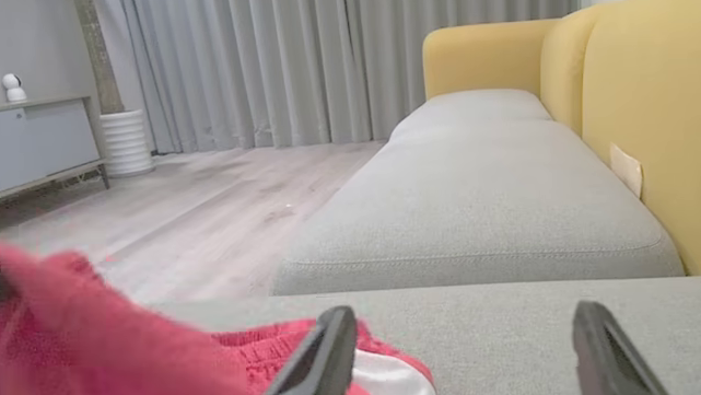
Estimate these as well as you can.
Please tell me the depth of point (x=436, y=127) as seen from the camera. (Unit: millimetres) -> 1541 millimetres.
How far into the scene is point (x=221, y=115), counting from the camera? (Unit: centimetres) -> 429.1 centimetres.
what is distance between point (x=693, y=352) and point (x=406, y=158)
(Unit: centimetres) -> 88.6 centimetres.
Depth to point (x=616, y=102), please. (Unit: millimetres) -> 1127 millimetres.
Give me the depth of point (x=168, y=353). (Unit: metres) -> 0.210 metres.
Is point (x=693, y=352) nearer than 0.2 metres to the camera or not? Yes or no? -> No.
